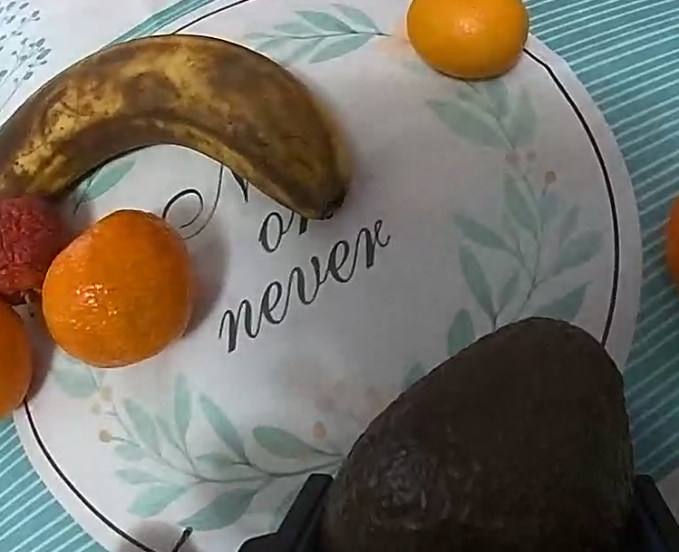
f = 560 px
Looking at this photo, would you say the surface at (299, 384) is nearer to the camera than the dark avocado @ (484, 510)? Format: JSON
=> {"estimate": false}
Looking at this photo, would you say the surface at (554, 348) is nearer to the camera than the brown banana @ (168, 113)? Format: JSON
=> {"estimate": true}
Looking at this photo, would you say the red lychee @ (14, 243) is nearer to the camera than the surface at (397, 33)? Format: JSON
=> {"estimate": true}
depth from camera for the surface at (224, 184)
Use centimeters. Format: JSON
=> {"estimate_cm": 16.6}
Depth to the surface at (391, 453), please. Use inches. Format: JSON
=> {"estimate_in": 3.5}
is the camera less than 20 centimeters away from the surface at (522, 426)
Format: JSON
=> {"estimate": true}
